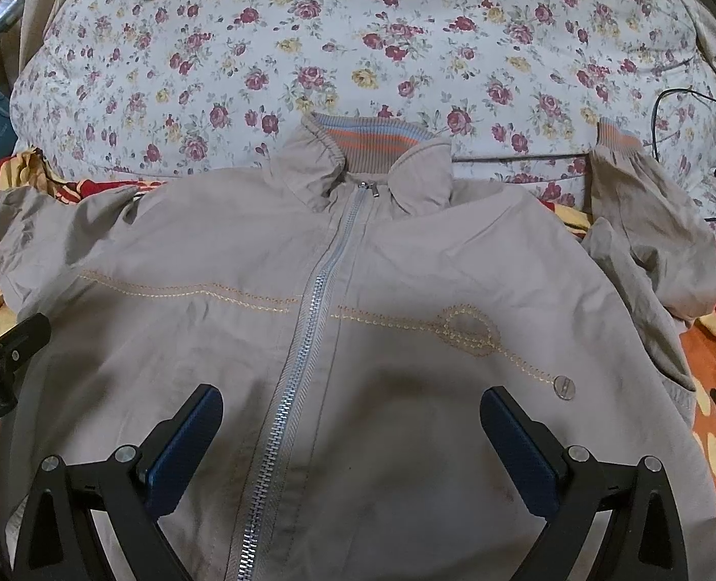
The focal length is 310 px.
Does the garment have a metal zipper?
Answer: Yes, down its front.
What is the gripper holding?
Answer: The gripper isn't holding anything.
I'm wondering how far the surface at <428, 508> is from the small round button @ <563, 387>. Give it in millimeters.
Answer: 98
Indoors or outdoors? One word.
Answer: Indoors
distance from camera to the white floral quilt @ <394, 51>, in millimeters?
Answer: 255
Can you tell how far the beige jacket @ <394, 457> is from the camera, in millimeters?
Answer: 113
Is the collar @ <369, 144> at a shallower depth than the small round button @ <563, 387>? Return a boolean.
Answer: False
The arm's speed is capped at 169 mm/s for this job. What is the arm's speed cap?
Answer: The arm's speed is capped at 169 mm/s.
